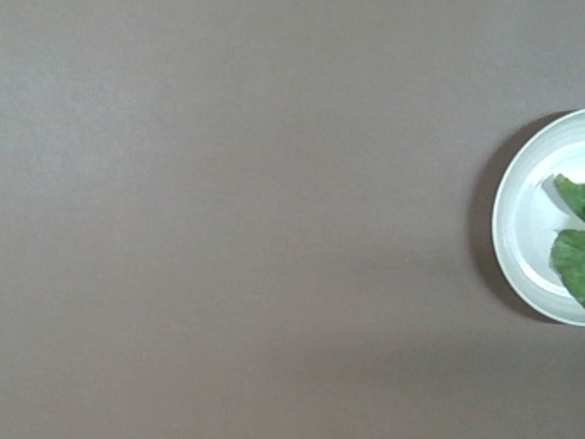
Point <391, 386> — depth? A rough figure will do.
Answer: 62 centimeters
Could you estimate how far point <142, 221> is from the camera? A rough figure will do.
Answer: 59 centimeters
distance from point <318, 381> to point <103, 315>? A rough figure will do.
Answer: 22 centimeters
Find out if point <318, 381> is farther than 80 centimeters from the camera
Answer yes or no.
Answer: No
